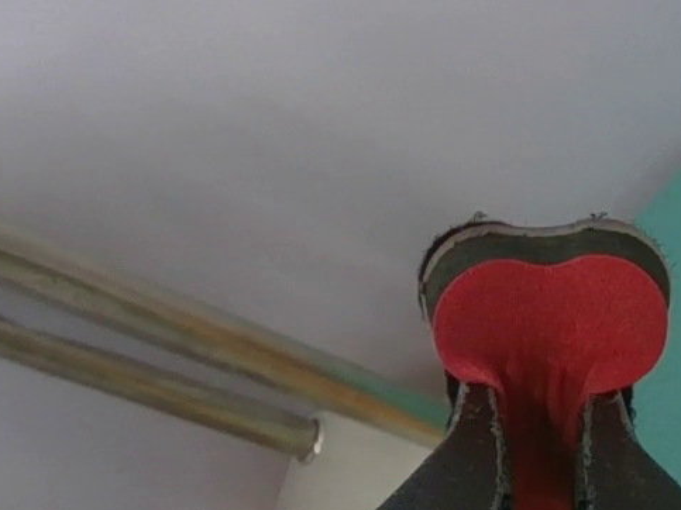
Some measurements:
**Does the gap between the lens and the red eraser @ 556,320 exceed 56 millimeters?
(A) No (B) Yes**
(B) Yes

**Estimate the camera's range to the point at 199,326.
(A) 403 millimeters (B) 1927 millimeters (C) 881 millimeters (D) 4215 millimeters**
(A) 403 millimeters

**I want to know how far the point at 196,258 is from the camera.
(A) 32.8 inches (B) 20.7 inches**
(B) 20.7 inches

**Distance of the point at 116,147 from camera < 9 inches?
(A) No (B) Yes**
(A) No

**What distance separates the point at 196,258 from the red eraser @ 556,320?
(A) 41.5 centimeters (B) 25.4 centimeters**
(A) 41.5 centimeters

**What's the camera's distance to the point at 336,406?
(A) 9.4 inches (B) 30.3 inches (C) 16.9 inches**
(C) 16.9 inches

